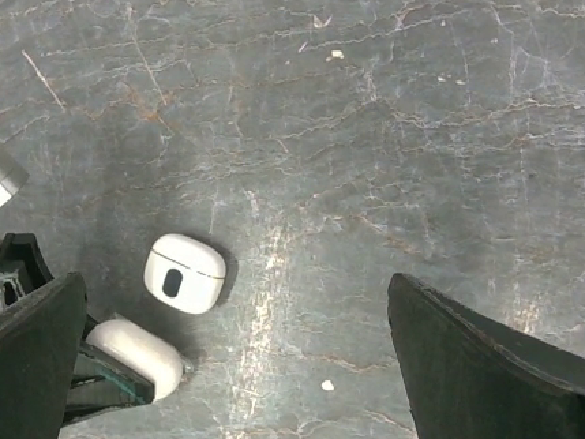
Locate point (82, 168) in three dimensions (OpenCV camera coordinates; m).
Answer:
(-0.157, -0.038, 0.385)

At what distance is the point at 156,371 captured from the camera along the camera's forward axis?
0.33 metres

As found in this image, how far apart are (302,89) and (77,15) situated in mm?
193

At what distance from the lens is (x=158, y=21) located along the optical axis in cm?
37.1

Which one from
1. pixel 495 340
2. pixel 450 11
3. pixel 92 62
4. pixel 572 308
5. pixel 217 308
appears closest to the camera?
pixel 495 340

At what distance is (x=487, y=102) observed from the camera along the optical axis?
308 millimetres

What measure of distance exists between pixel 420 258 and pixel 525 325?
0.06m

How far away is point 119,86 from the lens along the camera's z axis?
378 mm

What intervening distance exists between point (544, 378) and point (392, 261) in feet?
0.79

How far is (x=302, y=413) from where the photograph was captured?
0.33 metres

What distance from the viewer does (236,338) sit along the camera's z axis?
346 millimetres

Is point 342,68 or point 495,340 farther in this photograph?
point 342,68

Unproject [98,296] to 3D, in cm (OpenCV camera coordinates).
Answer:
(-14.1, 5.6, 37.7)

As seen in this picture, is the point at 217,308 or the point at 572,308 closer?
the point at 572,308

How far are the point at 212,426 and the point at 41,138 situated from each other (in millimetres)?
249

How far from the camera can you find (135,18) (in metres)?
0.38

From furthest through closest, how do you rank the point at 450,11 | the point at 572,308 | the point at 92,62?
the point at 92,62 → the point at 450,11 → the point at 572,308

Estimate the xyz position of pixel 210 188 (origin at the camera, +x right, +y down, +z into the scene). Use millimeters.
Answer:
(-55, -21, 355)

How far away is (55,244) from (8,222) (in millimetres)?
50

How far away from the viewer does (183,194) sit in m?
0.36

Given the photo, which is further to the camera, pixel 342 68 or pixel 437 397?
pixel 342 68

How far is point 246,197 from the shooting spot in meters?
0.35

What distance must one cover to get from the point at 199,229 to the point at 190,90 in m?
0.10
